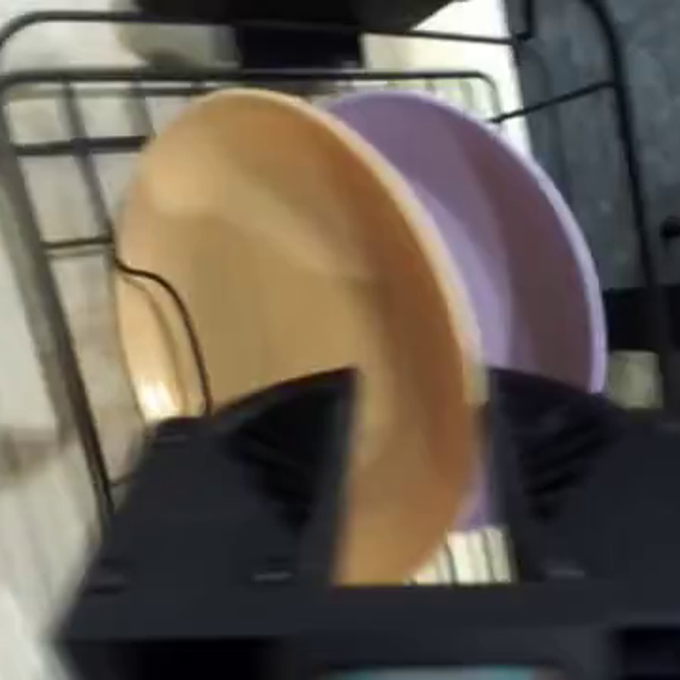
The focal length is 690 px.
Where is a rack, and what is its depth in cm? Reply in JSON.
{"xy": [144, 85], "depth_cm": 30.7}
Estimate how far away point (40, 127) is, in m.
0.280
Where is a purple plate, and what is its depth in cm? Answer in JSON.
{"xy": [492, 199], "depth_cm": 25.5}
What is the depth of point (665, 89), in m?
2.260
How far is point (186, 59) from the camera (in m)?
0.319
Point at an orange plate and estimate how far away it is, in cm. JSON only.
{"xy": [274, 218], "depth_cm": 22.8}
